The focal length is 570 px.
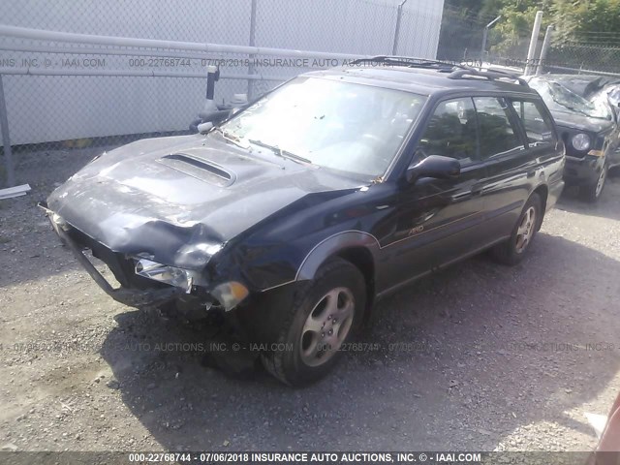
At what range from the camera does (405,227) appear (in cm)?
364

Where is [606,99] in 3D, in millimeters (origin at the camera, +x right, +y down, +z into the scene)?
(5365, -2407, 10266)

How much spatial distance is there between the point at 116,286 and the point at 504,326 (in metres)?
2.90

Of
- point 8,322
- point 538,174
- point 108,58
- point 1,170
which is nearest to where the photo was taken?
point 8,322

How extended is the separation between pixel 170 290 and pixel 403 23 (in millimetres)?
10713

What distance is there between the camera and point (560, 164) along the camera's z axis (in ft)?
19.1

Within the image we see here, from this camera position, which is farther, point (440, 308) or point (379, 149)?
point (440, 308)

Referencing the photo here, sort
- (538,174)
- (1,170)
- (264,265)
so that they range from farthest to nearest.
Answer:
1. (1,170)
2. (538,174)
3. (264,265)

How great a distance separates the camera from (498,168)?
4582 millimetres

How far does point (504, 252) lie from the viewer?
17.8 feet

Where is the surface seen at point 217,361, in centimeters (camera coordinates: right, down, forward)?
(-55, 76, 335)

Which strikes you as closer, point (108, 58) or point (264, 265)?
point (264, 265)

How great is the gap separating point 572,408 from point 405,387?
3.41 ft

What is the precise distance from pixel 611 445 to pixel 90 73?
5948mm

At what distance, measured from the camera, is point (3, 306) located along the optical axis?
12.5ft

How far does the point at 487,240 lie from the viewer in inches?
190

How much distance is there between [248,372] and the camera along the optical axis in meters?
3.31

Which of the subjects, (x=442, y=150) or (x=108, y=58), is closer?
(x=442, y=150)

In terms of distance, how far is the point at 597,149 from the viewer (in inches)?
310

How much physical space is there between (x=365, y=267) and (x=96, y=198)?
1621 millimetres

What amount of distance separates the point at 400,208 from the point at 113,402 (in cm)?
200

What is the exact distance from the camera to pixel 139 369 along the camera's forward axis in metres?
3.31

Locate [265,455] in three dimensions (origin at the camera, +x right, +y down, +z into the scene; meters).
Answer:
(-0.22, 1.10, 2.80)
